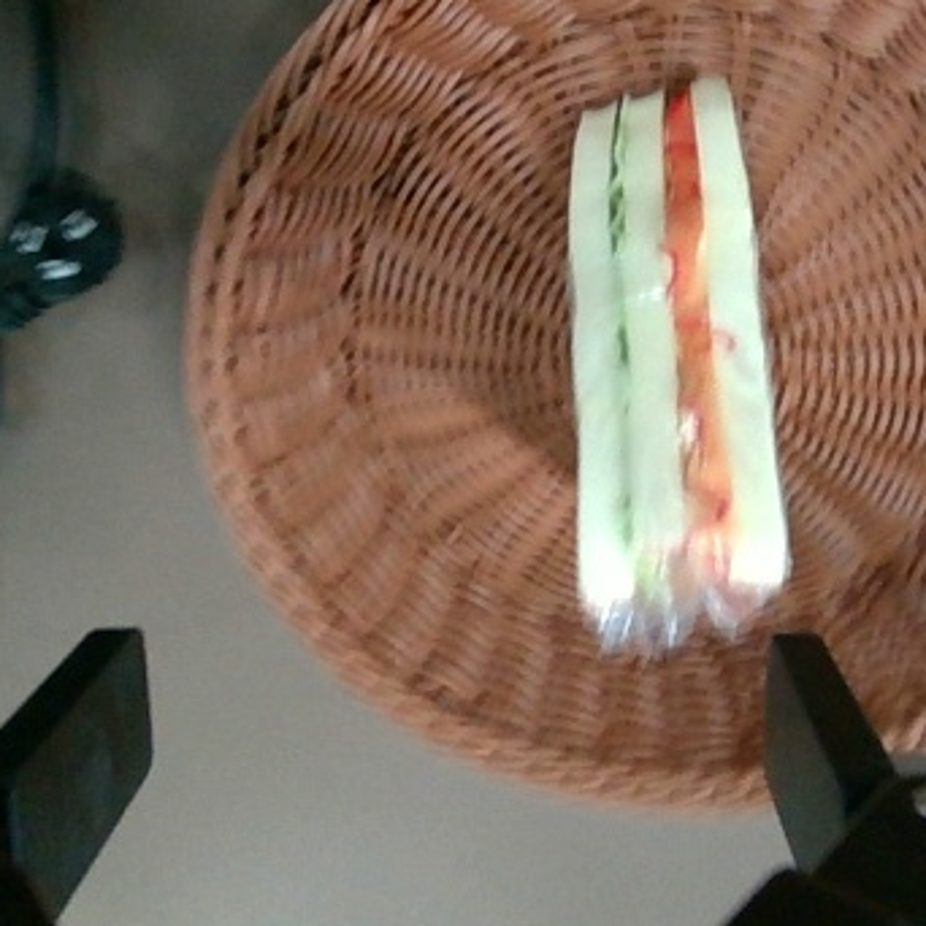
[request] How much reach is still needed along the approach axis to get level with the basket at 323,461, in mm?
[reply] 189
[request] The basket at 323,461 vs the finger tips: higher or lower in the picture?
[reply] higher
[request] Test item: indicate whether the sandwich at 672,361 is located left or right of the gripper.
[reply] right
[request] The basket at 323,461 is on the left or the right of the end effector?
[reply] left
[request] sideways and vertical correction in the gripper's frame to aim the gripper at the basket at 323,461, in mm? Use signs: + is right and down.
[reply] (-61, 30)
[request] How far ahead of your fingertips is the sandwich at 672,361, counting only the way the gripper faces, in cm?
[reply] 10.7
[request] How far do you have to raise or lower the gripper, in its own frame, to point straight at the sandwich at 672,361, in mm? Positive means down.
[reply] -22
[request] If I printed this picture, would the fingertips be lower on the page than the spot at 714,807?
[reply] no
